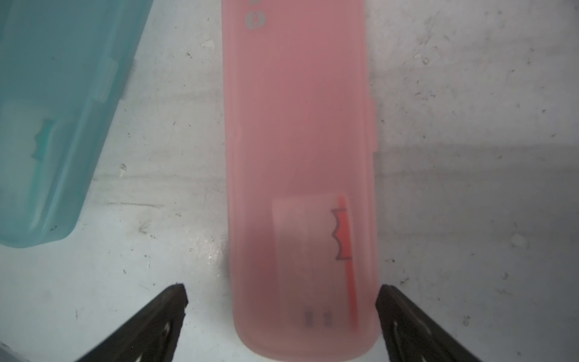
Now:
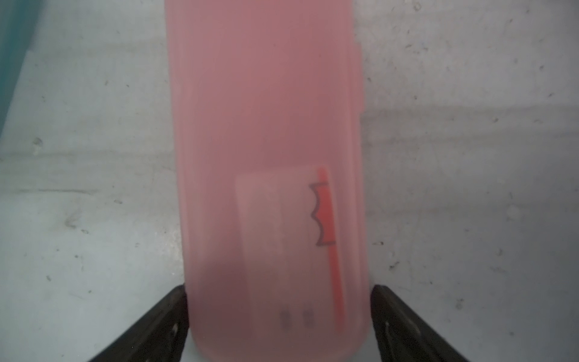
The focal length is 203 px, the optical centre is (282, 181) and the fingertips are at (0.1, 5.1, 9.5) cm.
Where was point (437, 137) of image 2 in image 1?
[444, 171]
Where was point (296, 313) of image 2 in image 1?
[318, 314]
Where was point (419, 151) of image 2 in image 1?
[428, 182]
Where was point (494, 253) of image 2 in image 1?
[499, 276]
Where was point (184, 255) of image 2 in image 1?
[228, 260]
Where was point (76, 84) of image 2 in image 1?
[152, 124]
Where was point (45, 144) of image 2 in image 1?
[128, 169]
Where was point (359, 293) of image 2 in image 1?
[371, 303]
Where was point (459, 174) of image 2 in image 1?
[464, 204]
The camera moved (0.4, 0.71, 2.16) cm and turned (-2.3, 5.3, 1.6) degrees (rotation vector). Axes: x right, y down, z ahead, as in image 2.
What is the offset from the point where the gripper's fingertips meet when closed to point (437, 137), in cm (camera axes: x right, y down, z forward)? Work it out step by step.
In image 1: (444, 171)
Lens distortion: small, but non-square pixels can throw off triangulation
Estimated depth ≈ 9.4 cm
Right of the camera = (x − centre x) × depth / focal length = (437 − 282) × 9.4 / 203 = 7.2 cm
Down from the camera = (y − centre y) × depth / focal length = (137 − 181) × 9.4 / 203 = -2.0 cm
From the fingertips = (right, down, depth) − fingertips = (7.2, -2.0, 9.4) − (0.1, 5.1, 9.5) = (7.1, -7.1, -0.1) cm
Between the fingers? no
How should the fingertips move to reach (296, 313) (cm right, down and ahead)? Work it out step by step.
In image 1: (318, 314)
Lens distortion: small
Without the rotation = (318, 314) rotated by (2.3, -5.3, -1.6) degrees = (302, 300)
Shift in y = 300 − 313 = -13 px
Pixels from centre = 300 − 181 = 119 px
Depth = (focal length × move down − pixels from centre × move ahead) / shift = (203 × 0.71 − 119 × 2.16) / (-13) = (144.13 − 257.04) / (-13) = -112.91 / (-13) = 8.7 cm
Right of the camera ≈ 0.6 cm
Down from the camera ≈ 5.3 cm
From the fingertips = (right, down, depth) − fingertips = (0.6, 5.3, 8.7) − (0.1, 5.1, 9.5) = (0.5, 0.2, -0.8) cm
Between the fingers? yes
